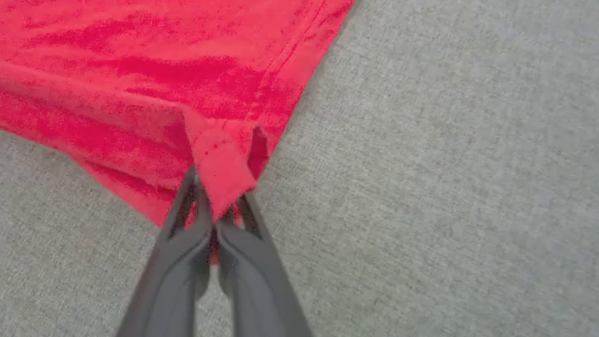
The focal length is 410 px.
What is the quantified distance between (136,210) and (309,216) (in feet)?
0.22

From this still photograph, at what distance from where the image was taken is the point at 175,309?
0.06 m

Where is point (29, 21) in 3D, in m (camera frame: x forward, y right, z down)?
(0.156, -0.118, -0.064)

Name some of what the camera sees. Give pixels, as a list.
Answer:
- hem (221,157)

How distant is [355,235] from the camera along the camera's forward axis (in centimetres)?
16.3

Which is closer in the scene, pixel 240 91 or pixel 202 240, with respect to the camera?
pixel 202 240

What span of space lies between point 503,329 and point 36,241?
0.17 m

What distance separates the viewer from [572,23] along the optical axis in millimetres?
212

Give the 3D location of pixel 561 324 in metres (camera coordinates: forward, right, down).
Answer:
(0.169, 0.092, 0.055)

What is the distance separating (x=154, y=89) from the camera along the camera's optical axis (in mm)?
159

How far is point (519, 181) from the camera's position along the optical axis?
0.591 feet

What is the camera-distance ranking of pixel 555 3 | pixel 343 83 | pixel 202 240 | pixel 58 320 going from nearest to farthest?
pixel 202 240
pixel 58 320
pixel 343 83
pixel 555 3

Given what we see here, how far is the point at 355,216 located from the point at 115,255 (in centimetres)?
9.2

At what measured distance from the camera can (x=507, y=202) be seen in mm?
177

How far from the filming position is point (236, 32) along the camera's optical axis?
0.567 feet

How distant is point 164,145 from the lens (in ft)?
0.50

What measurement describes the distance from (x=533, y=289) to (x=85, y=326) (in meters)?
0.16

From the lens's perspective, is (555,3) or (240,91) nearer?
(240,91)
